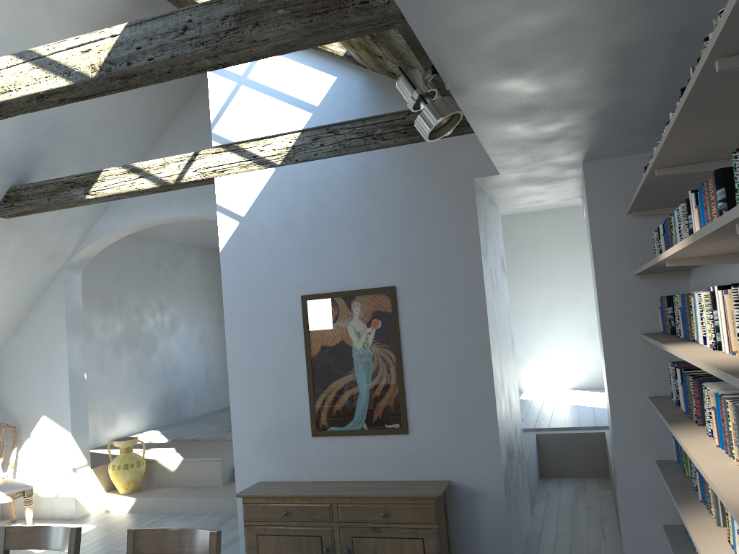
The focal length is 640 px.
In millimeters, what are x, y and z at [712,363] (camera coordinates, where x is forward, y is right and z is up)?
(1928, 1034, -262)

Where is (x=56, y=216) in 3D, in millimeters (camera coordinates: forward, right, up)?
(6459, -3157, 608)

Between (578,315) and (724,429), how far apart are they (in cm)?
812

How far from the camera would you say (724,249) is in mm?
2397

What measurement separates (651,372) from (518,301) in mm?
6596

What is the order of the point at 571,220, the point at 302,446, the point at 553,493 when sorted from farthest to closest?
1. the point at 571,220
2. the point at 553,493
3. the point at 302,446

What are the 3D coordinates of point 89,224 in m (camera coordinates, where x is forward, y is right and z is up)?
(6.91, -3.03, 0.57)

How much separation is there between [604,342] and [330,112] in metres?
2.54

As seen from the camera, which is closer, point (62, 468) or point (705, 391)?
point (705, 391)

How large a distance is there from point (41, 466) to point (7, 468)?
491 millimetres

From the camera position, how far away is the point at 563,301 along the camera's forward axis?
10.4 metres

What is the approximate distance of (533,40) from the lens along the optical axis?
2.24 m

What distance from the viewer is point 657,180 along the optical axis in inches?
119

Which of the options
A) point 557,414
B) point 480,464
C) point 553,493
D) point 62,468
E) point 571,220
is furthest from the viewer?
point 571,220

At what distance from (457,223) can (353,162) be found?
2.97ft

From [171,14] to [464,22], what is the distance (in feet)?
5.06

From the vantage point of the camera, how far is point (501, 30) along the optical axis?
2142 mm

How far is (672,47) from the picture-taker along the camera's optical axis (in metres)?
2.41

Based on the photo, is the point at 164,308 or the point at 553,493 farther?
the point at 164,308

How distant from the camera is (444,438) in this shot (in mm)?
4417

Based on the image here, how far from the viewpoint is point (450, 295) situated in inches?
175

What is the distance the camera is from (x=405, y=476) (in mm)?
4491

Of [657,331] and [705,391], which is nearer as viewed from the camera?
[705,391]
